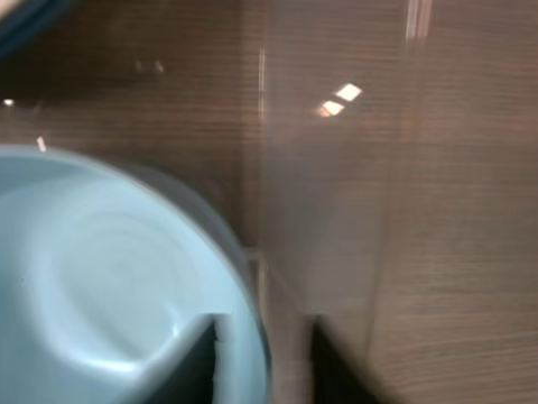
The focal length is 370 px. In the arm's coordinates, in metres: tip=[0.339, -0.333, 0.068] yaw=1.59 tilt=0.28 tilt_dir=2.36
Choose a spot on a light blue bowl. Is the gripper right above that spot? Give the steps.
Light blue bowl: at (55, 279)
Spot straight below the gripper: (232, 234)
Error right in the picture ≈ -0.079 m
Error up in the picture ≈ -0.018 m
Picture right, in the arm's axes = (cos(yaw), sin(yaw)) = (cos(1.59), sin(1.59)) = (-0.019, 1.000)
Picture up, in the arm's axes = (-sin(yaw), cos(yaw)) = (-1.000, -0.019)
Move = error right × picture right + error up × picture up = -0.079 × (-0.019, 1.000) + (-0.018) × (-1.000, -0.019) = (0.020, -0.079) m
New position = tip + move = (0.339, -0.333) + (0.020, -0.079) = (0.359, -0.412) m
Distance to move = √(0.020² + (-0.079)²) = 0.081 m
Lined up (within 0.02 m)? 0.081 ≥ 0.02, so no
